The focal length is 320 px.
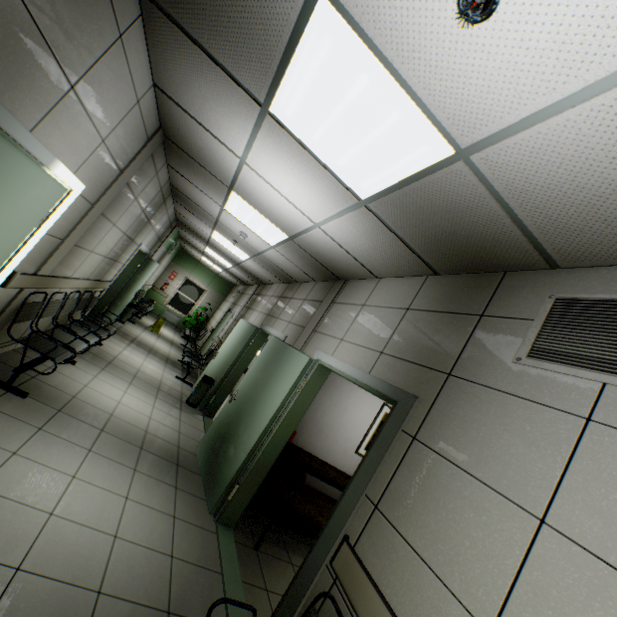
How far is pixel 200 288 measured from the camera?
1560 centimetres

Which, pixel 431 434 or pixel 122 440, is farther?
pixel 122 440

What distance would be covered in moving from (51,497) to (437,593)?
9.26 ft

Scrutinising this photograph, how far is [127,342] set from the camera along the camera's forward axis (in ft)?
26.2

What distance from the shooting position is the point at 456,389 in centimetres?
206

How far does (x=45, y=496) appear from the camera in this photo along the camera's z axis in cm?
250

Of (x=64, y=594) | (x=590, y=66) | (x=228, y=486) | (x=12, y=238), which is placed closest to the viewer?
(x=590, y=66)

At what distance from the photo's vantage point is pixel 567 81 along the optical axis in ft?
3.72

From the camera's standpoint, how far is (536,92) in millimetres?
1217

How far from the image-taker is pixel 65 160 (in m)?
2.53

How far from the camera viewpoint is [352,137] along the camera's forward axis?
6.61 ft

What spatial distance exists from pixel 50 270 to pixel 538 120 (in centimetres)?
448

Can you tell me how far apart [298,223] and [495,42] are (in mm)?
2764

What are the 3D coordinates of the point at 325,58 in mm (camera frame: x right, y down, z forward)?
(89, -1287, 1626)

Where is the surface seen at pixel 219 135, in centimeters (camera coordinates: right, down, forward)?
(-85, -165, 303)

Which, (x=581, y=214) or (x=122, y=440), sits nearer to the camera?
(x=581, y=214)

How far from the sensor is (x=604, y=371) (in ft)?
4.82

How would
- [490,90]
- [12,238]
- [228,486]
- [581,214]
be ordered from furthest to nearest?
1. [228,486]
2. [12,238]
3. [581,214]
4. [490,90]

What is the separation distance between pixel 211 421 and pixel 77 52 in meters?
5.83

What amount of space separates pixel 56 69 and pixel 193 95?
3.37 feet

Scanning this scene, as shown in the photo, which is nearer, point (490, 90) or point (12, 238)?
point (490, 90)

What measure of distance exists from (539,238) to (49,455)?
4.23 m

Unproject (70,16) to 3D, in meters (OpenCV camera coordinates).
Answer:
(-1.29, -1.58, 1.71)
